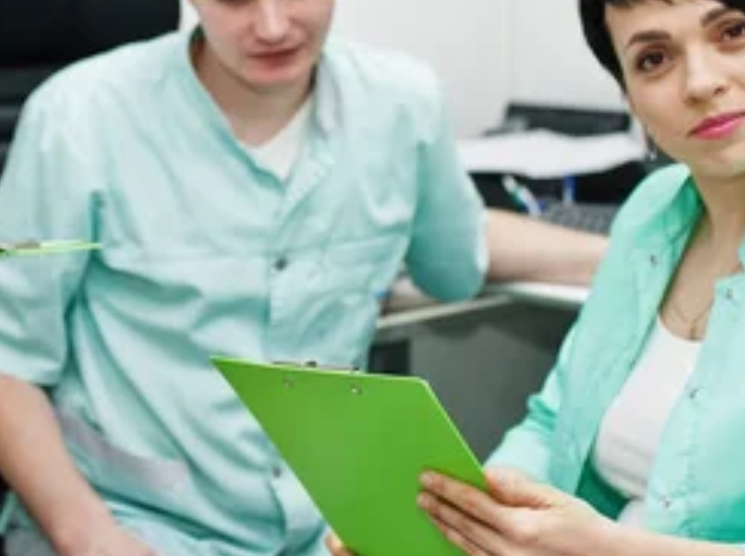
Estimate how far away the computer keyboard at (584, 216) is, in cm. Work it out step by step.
Edges: (539, 214), (613, 220)
Real size ≈ 11.0 cm
Size in pixels = sqrt((613 - 539)^2 + (220 - 214)^2) = 74 px
Focal length ≈ 1590 px
Depth = focal length * real size / size in pixels = 1590 * 11.0 / 74 = 236.4 cm
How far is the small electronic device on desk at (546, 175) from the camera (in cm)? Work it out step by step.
Edges: (463, 141), (647, 170)
Real size ≈ 29.8 cm
Size in pixels = sqrt((647 - 463)^2 + (170 - 141)^2) = 186 px
Depth = focal length * real size / size in pixels = 1590 * 29.8 / 186 = 254.7 cm
